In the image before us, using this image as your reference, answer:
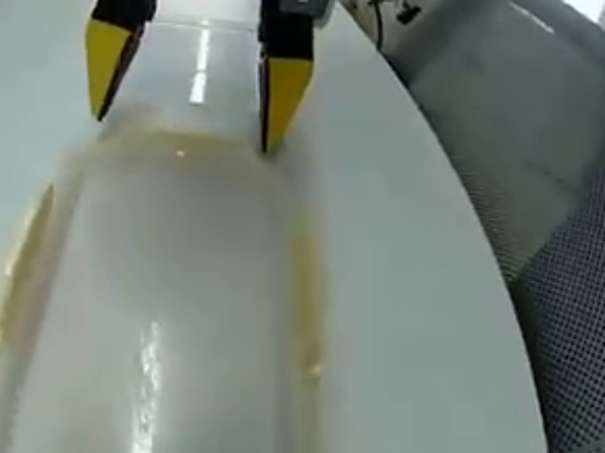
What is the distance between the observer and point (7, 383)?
4.63 inches

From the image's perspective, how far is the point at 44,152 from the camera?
0.669 feet

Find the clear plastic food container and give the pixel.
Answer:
[146,356]

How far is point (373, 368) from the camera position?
0.17m

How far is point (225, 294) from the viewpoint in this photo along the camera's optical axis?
17.0cm

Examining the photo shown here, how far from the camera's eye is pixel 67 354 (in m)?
0.13

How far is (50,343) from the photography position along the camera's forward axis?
0.13 metres

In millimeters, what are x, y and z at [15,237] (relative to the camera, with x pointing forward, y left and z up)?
(161, 121, 0)

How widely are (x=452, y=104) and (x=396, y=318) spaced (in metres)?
0.28

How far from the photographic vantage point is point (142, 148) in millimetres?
222

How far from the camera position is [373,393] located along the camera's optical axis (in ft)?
0.52

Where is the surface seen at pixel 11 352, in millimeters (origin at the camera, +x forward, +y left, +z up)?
(126, 102, -41)

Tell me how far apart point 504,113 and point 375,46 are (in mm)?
179

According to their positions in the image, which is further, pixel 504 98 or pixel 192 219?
pixel 504 98

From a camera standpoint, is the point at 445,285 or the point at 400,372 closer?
the point at 400,372

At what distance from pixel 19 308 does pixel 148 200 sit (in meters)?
0.08

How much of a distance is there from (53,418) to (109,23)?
17.3cm

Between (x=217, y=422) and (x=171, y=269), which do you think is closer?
(x=217, y=422)
